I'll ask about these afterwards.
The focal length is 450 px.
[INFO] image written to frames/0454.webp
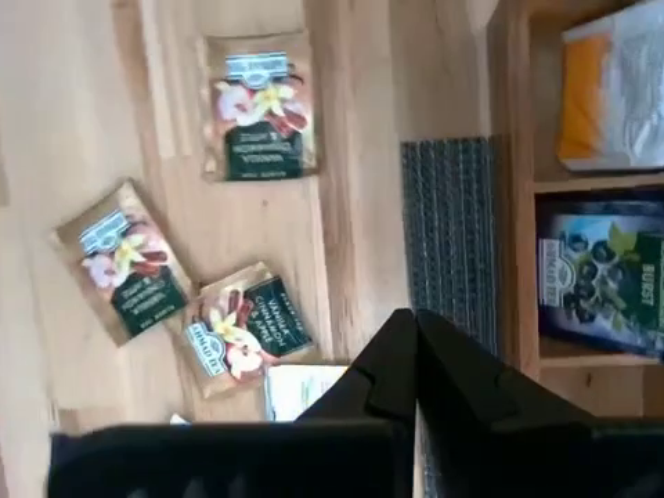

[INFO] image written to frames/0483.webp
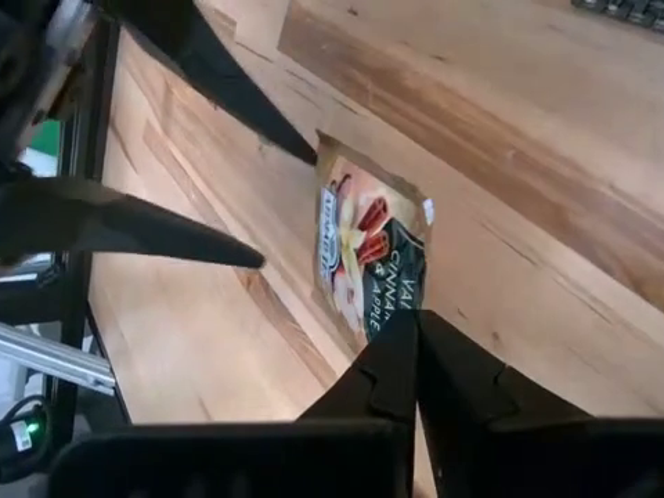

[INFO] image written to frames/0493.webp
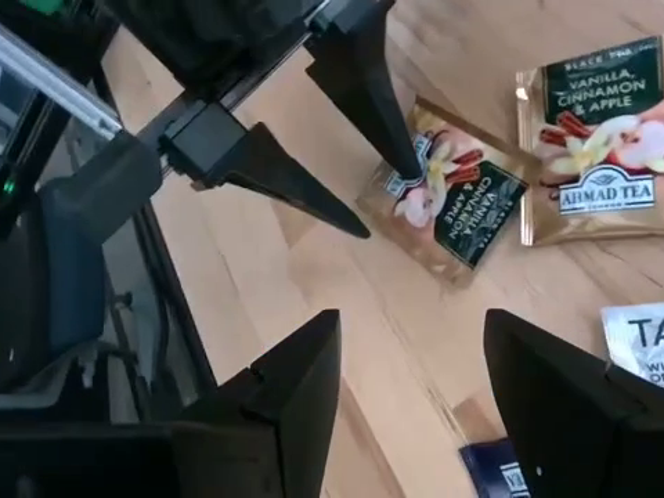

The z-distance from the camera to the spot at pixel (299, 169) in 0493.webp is 190 mm.
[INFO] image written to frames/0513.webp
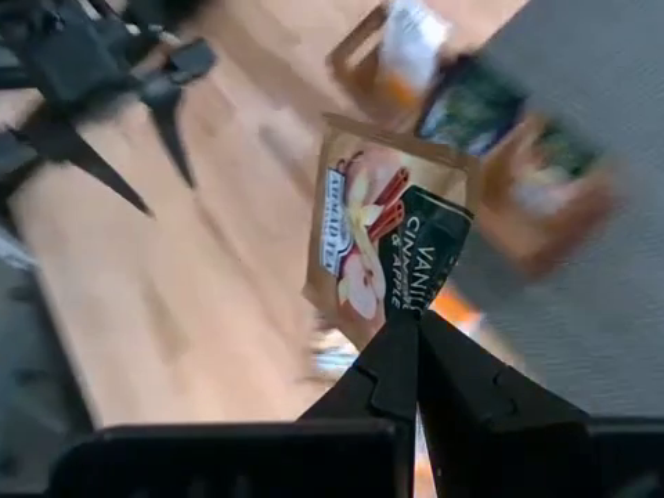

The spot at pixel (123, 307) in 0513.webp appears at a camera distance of 505 mm.
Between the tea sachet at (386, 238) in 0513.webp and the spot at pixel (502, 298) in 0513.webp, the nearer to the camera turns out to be the tea sachet at (386, 238) in 0513.webp.
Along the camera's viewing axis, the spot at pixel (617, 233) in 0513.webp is 304 mm out.
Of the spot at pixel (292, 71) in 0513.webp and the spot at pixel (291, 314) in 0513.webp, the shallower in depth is the spot at pixel (291, 314) in 0513.webp.
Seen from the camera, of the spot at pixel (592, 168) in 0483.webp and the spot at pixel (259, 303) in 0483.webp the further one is the spot at pixel (259, 303) in 0483.webp.
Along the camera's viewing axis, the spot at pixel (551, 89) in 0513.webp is 349 mm out.
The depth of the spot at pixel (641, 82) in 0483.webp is 85 mm.
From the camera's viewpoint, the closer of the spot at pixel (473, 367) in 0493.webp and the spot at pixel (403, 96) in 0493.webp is the spot at pixel (473, 367) in 0493.webp.
